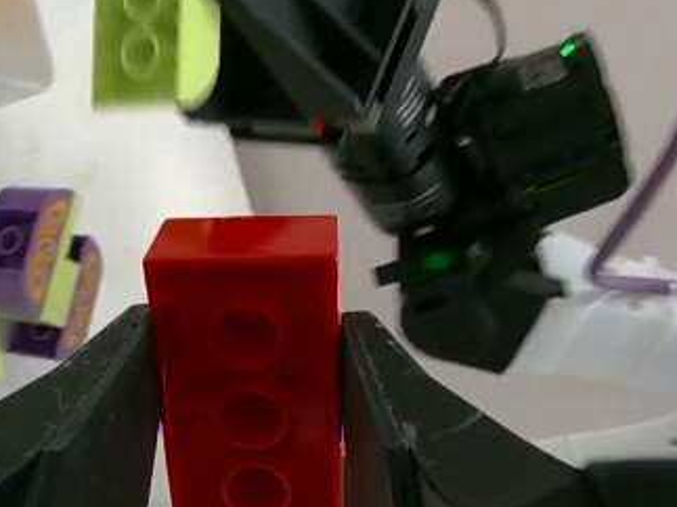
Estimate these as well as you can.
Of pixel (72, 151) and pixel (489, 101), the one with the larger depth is pixel (72, 151).
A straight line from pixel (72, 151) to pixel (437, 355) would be 261 mm long.
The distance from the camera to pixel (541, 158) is 345 mm.
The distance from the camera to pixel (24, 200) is 372 mm.
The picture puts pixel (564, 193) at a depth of 355 mm.
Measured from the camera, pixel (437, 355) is 391 mm away.
